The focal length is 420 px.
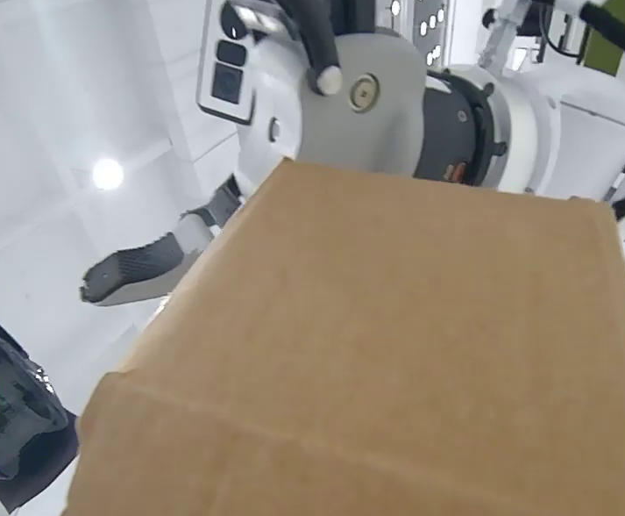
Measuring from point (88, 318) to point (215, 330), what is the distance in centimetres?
450.8

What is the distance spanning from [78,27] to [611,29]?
4.641m

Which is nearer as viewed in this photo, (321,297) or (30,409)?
(321,297)

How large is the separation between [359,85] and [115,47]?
15.450 feet

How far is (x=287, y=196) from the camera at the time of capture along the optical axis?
8.2cm

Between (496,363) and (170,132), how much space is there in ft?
15.863

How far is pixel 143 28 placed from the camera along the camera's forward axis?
4080mm

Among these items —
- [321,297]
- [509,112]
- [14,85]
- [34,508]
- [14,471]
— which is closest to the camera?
[321,297]

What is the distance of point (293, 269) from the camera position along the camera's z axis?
0.215ft

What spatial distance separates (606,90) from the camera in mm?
192

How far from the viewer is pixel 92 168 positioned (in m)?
3.966

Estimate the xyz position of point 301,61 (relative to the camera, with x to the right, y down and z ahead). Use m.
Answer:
(-0.004, -0.056, 0.126)

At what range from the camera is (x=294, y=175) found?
0.291 feet

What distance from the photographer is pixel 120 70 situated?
4.095 metres

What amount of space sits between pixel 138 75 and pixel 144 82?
3.18 inches

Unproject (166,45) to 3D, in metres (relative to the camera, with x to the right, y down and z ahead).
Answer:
(-1.397, -2.001, 4.137)

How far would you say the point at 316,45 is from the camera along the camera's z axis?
118 millimetres

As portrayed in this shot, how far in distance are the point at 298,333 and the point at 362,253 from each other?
19mm

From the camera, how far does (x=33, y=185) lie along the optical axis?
3.579 m

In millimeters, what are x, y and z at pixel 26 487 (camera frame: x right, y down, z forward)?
(-326, 256, 428)

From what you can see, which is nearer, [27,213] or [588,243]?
[588,243]

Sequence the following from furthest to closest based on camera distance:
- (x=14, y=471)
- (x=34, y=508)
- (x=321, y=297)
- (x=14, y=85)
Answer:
1. (x=14, y=85)
2. (x=14, y=471)
3. (x=34, y=508)
4. (x=321, y=297)

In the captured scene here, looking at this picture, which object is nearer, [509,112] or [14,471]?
[509,112]
